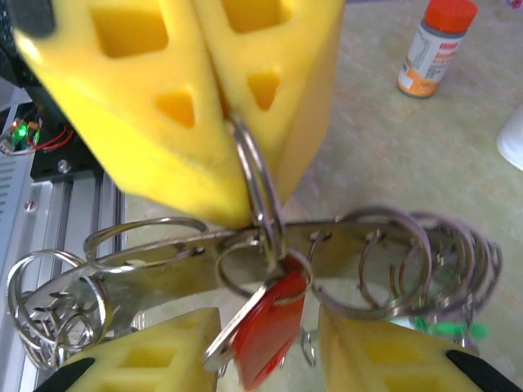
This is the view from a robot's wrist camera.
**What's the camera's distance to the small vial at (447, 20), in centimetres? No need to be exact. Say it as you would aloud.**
Thirty-four centimetres.

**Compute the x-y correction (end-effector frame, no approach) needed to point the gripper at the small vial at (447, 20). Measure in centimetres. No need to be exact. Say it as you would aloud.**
Twenty centimetres right; ten centimetres up.

